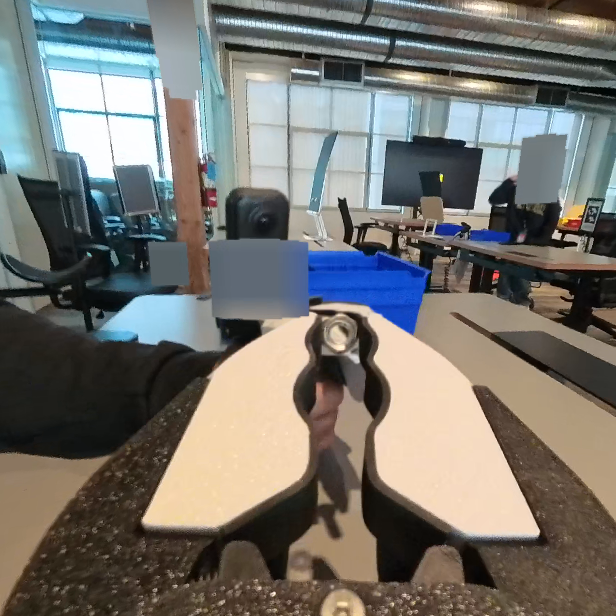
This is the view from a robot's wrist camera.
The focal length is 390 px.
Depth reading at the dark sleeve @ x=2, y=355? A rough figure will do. The camera is 32 cm from the dark sleeve @ x=2, y=355.
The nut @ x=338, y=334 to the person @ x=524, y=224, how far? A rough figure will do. About 423 cm apart.
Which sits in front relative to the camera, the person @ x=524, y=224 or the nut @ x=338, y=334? the nut
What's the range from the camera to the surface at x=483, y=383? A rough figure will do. The depth is 43 cm.
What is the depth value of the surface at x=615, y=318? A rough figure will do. 352 cm from the camera.
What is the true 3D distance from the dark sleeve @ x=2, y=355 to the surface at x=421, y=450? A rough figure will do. Best guess: 35 cm.
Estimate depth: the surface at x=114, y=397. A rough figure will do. Depth: 31 cm.
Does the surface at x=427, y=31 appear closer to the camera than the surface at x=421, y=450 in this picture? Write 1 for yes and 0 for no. 0
